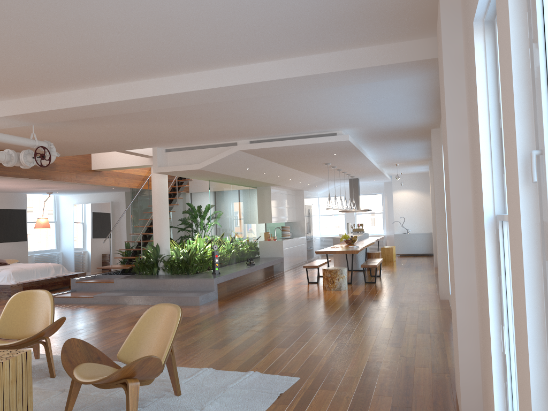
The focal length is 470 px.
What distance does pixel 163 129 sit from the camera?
669cm

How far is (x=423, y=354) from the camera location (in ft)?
15.1

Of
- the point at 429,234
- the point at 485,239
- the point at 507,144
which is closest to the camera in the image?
the point at 507,144

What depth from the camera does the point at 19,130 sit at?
6.36m

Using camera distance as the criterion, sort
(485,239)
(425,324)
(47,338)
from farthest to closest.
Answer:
(425,324) > (47,338) > (485,239)

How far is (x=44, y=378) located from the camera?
4330 millimetres

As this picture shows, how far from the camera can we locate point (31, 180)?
371 inches

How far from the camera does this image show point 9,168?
8.00m

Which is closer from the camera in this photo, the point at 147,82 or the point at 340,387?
the point at 340,387

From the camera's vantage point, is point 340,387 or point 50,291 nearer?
point 340,387

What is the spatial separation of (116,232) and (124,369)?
36.7ft

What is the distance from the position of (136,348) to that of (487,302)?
2.54 meters

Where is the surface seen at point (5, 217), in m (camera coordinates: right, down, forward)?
(-6.86, 0.31, 12.10)

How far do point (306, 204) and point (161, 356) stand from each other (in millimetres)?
12059

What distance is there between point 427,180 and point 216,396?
44.4 ft

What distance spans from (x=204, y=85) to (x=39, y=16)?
1.59 meters

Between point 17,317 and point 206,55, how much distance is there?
322 centimetres

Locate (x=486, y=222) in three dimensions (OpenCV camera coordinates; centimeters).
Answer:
(107, 9, 240)

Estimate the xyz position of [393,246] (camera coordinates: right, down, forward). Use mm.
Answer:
(3571, 1238, 14169)

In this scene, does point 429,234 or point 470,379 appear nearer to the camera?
point 470,379

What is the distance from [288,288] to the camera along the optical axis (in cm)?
942

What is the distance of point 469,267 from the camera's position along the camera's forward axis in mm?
2990

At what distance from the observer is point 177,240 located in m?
12.6
